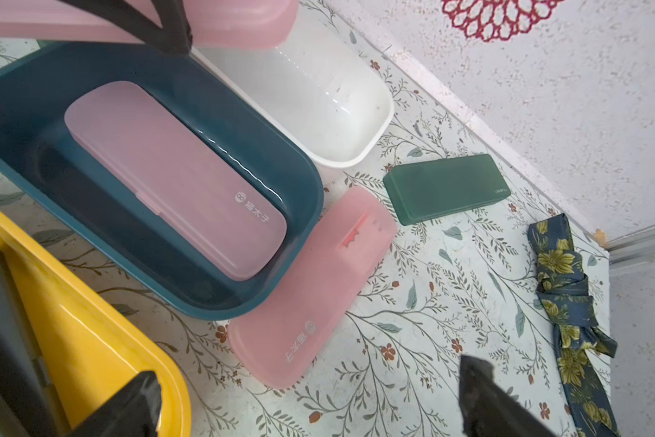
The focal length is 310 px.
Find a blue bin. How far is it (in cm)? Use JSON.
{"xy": [15, 107], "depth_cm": 23.8}
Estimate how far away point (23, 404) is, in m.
0.185
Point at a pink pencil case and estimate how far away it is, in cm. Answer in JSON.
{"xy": [182, 181], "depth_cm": 28.2}
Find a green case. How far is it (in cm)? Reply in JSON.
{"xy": [432, 189], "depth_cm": 40.2}
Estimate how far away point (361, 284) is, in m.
0.319
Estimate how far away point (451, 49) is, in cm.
50.9
